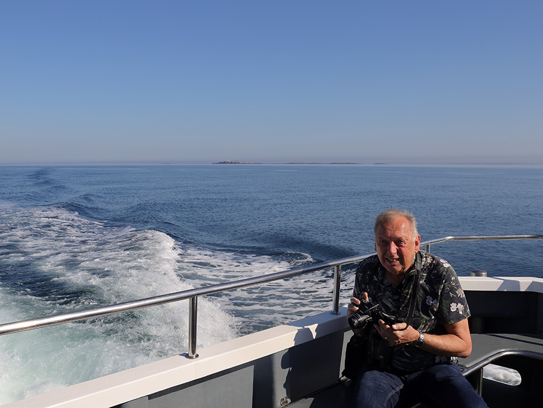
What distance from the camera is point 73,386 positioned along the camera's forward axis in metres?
1.91

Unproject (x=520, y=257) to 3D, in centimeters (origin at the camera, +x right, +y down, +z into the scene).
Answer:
(884, 189, 1557)

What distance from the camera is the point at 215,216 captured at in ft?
76.2

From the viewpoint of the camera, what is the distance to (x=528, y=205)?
33.7 meters

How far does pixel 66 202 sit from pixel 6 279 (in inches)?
731

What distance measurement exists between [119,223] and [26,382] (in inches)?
577

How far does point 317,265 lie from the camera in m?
2.71

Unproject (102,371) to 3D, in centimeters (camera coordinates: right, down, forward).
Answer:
(-218, 215, 527)

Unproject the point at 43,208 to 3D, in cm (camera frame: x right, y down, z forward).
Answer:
(-1226, 23, 2184)

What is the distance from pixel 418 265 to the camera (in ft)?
7.73

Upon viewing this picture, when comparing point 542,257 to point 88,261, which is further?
point 542,257

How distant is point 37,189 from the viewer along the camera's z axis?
115 ft

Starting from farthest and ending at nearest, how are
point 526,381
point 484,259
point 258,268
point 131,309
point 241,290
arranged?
point 484,259, point 258,268, point 241,290, point 526,381, point 131,309

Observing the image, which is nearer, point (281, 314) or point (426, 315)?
point (426, 315)

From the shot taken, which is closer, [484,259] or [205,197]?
[484,259]

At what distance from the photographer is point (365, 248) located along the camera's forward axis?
51.1 feet

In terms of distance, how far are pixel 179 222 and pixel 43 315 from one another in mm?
13790

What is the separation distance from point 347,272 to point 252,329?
4477 millimetres

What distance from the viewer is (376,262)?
253cm

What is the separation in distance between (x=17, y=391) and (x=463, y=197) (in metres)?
39.3

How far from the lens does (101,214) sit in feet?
70.8

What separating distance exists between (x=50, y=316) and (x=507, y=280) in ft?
12.7

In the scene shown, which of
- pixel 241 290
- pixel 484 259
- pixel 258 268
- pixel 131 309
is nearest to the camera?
pixel 131 309
